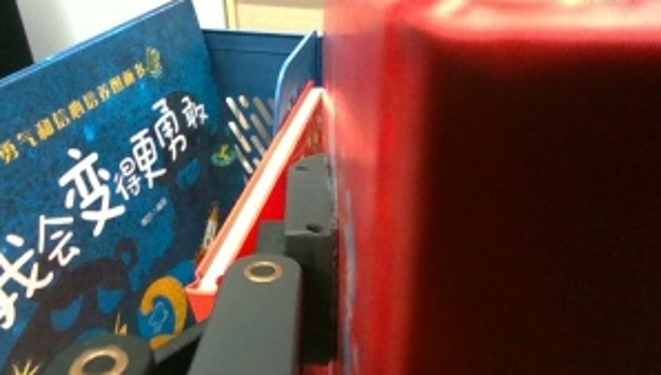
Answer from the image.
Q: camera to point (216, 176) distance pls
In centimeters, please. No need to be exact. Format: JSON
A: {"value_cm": 31}
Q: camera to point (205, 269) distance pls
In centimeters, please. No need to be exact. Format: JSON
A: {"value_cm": 16}
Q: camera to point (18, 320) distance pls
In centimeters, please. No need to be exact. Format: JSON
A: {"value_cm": 18}
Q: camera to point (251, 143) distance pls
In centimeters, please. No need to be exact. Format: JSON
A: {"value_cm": 35}
